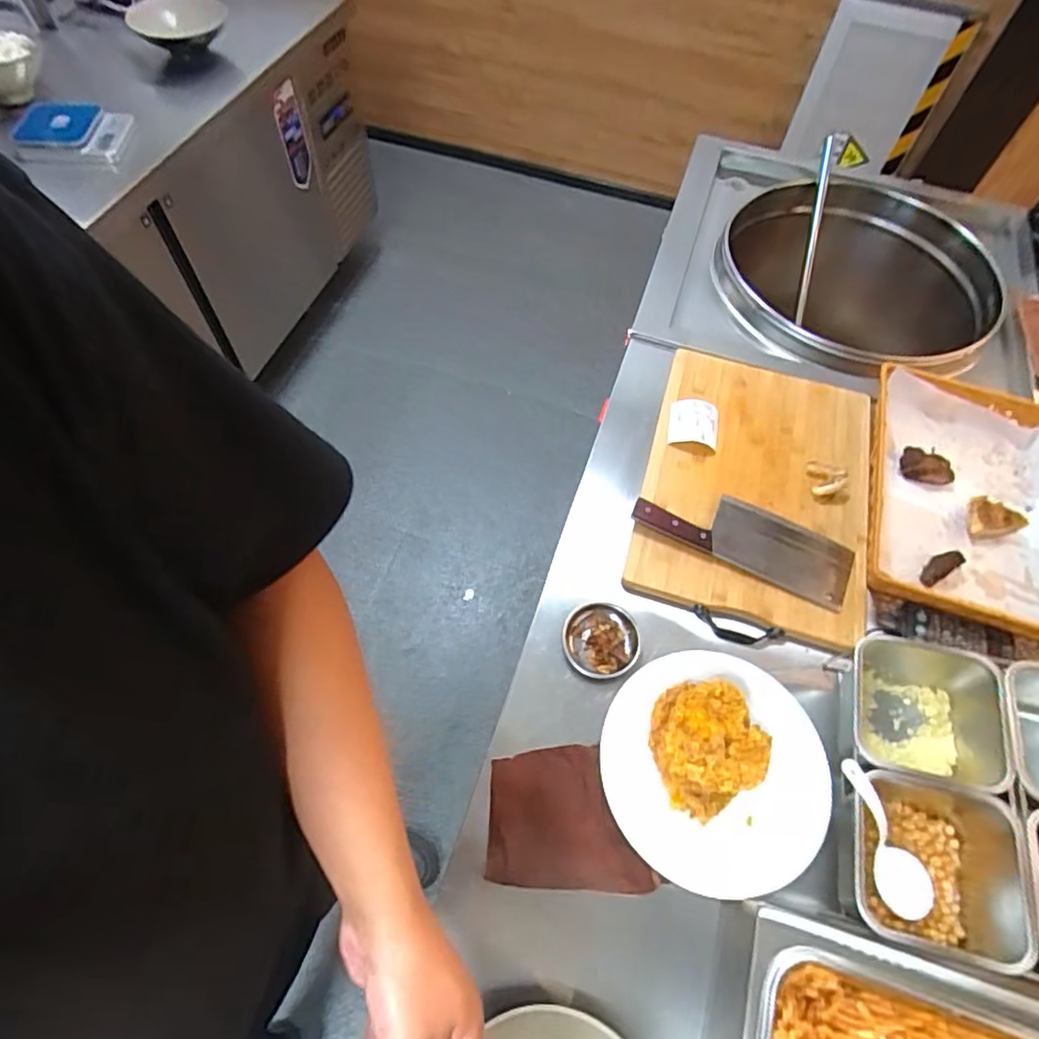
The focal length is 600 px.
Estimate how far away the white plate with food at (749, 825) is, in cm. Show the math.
Edges: (718, 651), (718, 900)
Actual size across the view ≈ 25.9 cm
Size in pixels = 900 - 651 = 249 px
Distance from the camera = focal length · actual size / size in pixels = 600 · 25.9 / 249 = 62.4 cm
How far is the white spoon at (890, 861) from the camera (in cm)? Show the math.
Edges: (841, 765), (931, 911)
Actual size across the view ≈ 16.3 cm
Size in pixels = √((931 - 841)² + (911 - 765)²) = 172 px
Distance from the camera = focal length · actual size / size in pixels = 600 · 16.3 / 172 = 56.9 cm
